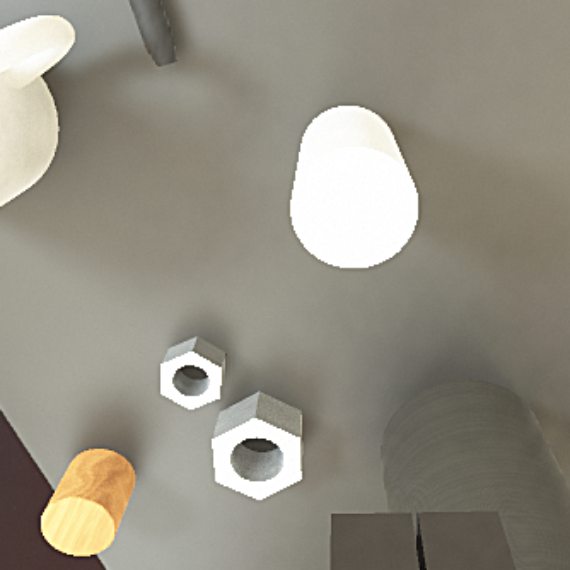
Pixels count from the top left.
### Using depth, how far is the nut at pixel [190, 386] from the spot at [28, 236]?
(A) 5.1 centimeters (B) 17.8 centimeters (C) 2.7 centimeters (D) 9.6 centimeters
D

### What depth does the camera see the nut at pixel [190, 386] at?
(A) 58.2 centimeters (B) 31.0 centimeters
B

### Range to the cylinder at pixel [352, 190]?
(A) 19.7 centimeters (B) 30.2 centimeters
A

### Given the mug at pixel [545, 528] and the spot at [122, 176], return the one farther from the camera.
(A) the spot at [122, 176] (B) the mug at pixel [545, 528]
A

